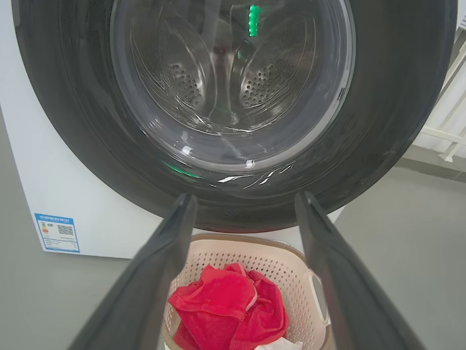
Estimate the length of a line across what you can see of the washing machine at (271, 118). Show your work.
Physical size ≈ 54.8 cm
Edge pixels: (4, 118), (426, 118)
Size in pixels = 426 - 4 = 422 px
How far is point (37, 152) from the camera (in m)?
0.362
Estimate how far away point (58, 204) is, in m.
0.421
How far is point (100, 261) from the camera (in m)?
0.517
